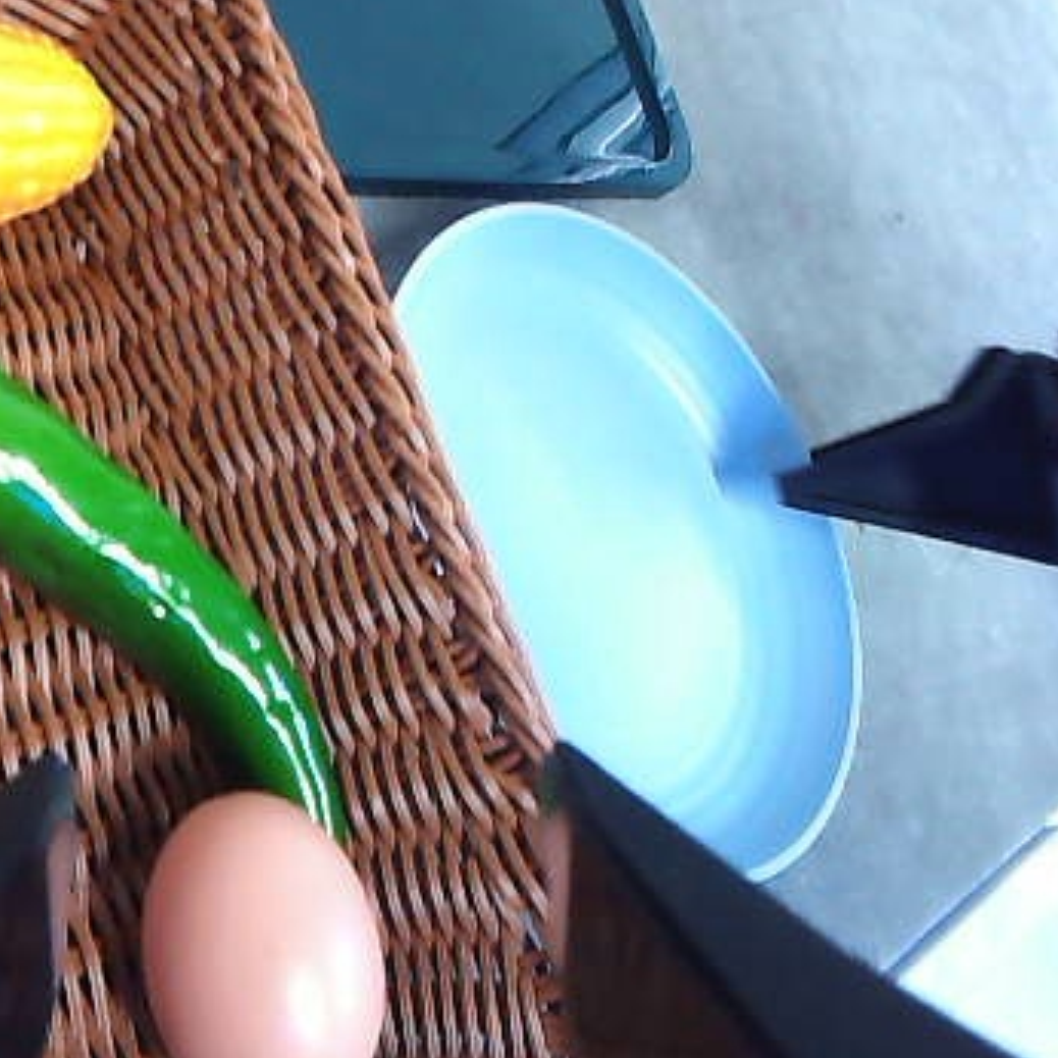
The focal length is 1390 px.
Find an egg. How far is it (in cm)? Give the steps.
Pixel: (264, 949)
Edge pixels: (145, 963), (380, 963)
Size in the image = 380 - 145 = 235 px
True size ≈ 4.3 cm
Distance from the camera = focal length · true size / size in the image = 1390 · 4.3 / 235 = 25.4 cm
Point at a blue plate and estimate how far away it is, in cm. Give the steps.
Pixel: (616, 435)
Edge pixels: (529, 206), (790, 859)
Size in the image = √((790 - 529)² + (859 - 206)²) = 703 px
True size ≈ 20.9 cm
Distance from the camera = focal length · true size / size in the image = 1390 · 20.9 / 703 = 41.3 cm
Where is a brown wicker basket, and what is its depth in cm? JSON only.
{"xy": [197, 301], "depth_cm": 32.0}
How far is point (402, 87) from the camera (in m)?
0.437
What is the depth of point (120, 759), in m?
0.289
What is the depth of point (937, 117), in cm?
71.7
